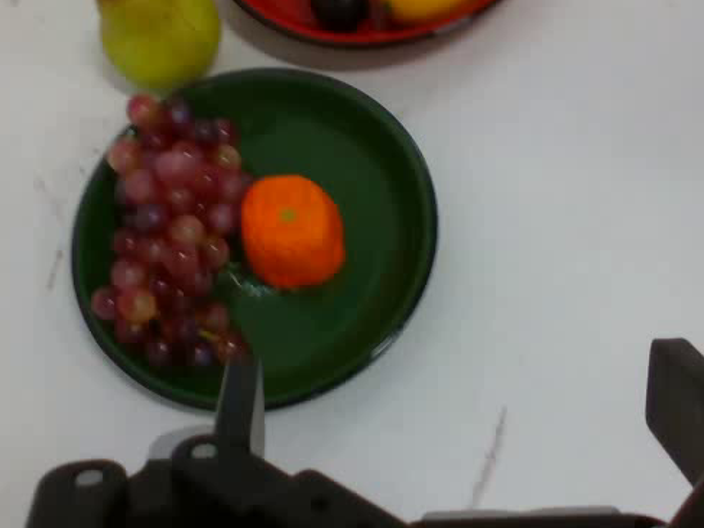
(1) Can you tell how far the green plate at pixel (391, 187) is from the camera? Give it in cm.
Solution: About 54.4 cm
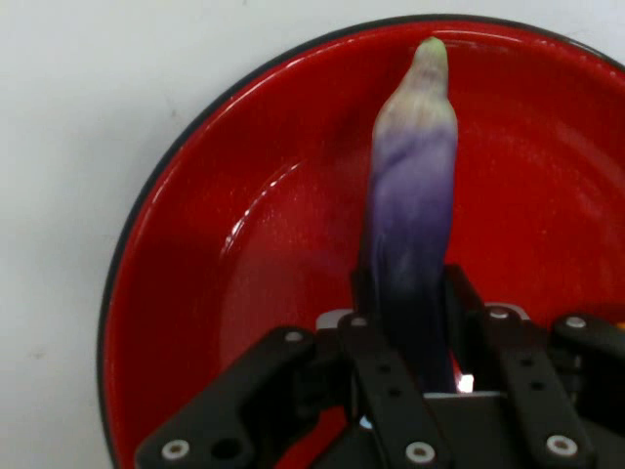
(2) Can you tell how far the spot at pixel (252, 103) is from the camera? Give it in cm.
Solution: About 21.6 cm
